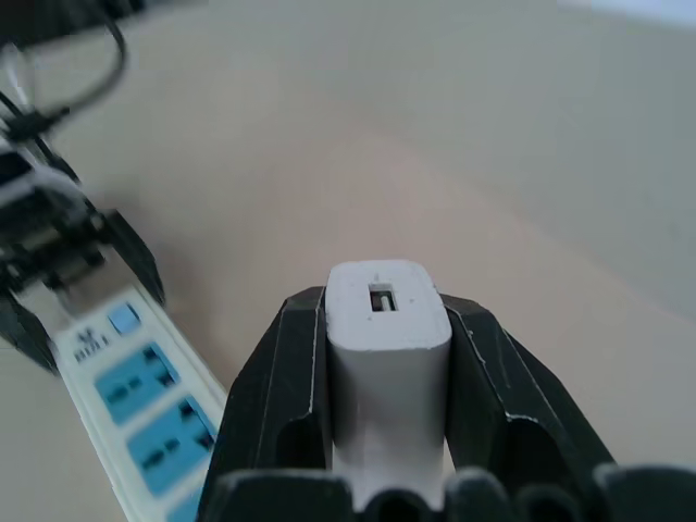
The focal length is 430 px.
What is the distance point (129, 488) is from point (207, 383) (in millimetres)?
56

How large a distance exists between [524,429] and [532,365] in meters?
0.01

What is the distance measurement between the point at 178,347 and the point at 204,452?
62mm

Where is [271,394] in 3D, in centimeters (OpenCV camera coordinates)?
(-1.0, 1.9, 6.1)

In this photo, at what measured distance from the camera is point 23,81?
0.51m

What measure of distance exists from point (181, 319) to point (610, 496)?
26.3 cm

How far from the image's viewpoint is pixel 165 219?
1.100 ft

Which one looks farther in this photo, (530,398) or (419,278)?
(419,278)

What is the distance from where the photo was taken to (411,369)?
0.07m

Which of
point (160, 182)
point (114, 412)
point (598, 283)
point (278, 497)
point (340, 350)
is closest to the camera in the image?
point (278, 497)

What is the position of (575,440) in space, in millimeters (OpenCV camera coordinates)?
(32, 25, 59)

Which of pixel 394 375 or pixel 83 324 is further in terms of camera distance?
pixel 83 324

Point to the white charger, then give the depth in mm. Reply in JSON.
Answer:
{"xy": [386, 337], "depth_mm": 73}

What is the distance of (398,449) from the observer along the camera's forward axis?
8.1 cm

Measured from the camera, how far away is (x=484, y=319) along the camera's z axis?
0.08m

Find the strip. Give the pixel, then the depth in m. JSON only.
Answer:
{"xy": [143, 402], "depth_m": 0.213}

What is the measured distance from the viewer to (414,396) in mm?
75

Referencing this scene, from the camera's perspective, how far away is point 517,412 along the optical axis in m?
0.06

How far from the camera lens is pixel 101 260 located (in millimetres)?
298
